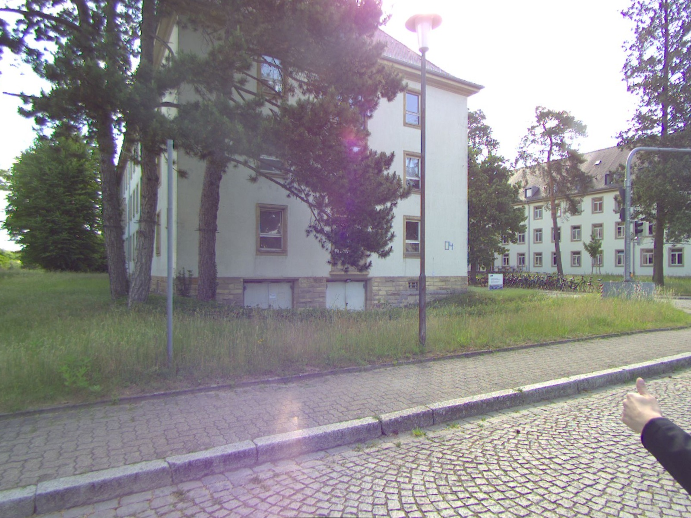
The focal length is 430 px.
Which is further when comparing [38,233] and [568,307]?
[38,233]

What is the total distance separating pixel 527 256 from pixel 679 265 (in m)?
19.9

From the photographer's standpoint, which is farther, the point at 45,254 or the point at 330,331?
the point at 45,254

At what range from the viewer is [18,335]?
6801 millimetres

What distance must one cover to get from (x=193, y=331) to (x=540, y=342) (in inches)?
246

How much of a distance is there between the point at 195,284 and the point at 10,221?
1461 inches

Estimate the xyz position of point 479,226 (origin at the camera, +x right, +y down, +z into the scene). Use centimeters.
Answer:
(1181, -276, 3798)

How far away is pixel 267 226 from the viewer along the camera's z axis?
22972mm

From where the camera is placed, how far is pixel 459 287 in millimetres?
25354

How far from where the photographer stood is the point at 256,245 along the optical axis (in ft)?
62.8

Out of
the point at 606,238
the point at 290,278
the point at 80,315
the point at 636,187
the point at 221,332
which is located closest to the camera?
the point at 221,332

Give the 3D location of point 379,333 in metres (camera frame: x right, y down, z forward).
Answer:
(0.58, 1.23, 7.28)

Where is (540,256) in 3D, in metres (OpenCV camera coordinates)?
(29.70, -0.37, 65.71)

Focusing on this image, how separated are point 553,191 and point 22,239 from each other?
2305 inches

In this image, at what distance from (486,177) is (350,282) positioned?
23.8m

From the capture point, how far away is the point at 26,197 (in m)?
40.6

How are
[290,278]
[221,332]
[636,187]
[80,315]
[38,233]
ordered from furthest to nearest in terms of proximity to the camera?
[38,233]
[636,187]
[290,278]
[80,315]
[221,332]

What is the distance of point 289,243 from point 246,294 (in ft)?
9.76

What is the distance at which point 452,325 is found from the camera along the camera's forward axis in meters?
8.38

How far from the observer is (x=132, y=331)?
615 cm

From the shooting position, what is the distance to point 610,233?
57199 millimetres

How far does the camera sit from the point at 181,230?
17.4 meters

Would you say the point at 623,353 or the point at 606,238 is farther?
the point at 606,238
